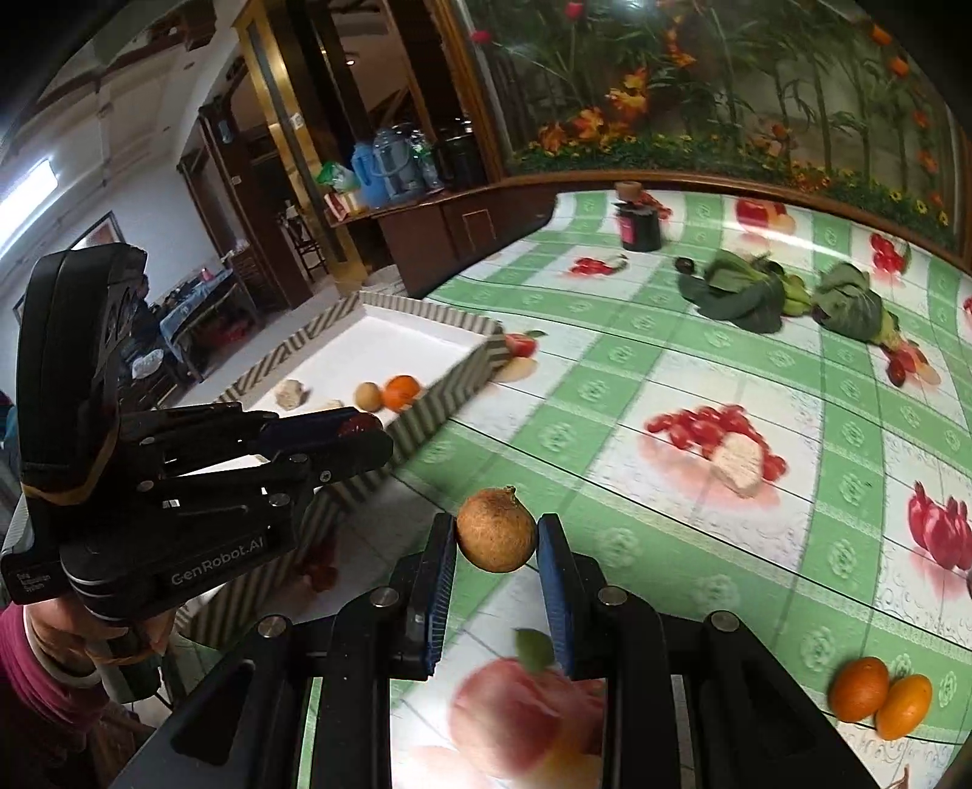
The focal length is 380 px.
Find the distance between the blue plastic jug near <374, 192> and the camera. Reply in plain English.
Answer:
I'd estimate 143.3 cm.
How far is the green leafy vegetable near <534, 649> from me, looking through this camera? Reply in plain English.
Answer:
Roughly 15.2 cm from the viewpoint.
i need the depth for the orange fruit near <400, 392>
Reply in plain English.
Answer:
27.9 cm, roughly.
